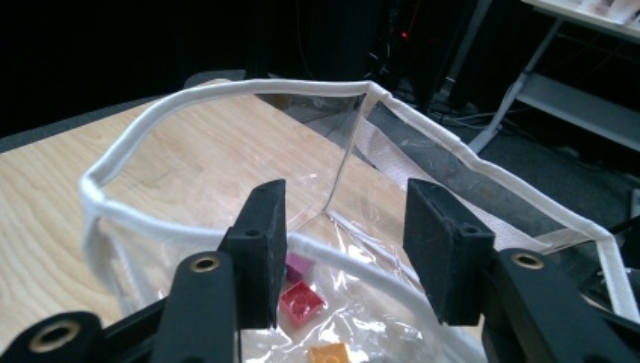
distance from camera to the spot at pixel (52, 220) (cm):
35.2
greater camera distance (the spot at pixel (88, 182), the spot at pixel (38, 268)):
spot at pixel (38, 268)
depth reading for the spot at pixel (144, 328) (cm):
6.1
